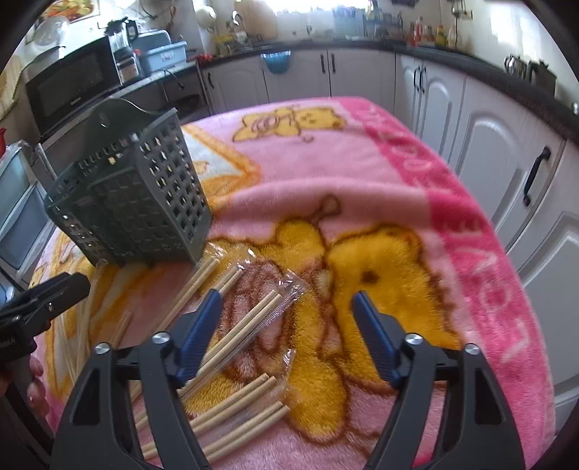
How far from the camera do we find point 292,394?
0.370ft

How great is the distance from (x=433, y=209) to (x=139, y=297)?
0.970 ft

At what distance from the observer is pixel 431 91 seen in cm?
57.9

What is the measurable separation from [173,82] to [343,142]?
1.62 metres

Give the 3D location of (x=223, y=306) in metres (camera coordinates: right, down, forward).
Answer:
(-0.049, 0.052, 0.161)

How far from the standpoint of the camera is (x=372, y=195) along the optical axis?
0.653 ft

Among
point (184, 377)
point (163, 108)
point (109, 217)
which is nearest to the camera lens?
point (184, 377)

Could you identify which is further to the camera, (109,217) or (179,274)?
(179,274)

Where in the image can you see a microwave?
[69, 87]

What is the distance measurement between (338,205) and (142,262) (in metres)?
0.21

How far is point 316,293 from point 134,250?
6.90 inches

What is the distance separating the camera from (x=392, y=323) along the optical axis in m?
0.08

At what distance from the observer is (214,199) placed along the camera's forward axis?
24.4cm

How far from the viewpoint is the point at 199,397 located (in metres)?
0.11

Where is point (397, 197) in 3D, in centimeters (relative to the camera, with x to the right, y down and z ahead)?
(10.6, -3.8, 19.2)

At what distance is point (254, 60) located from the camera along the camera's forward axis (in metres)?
1.04

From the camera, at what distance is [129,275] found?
0.19m

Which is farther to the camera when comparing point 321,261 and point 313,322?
point 321,261
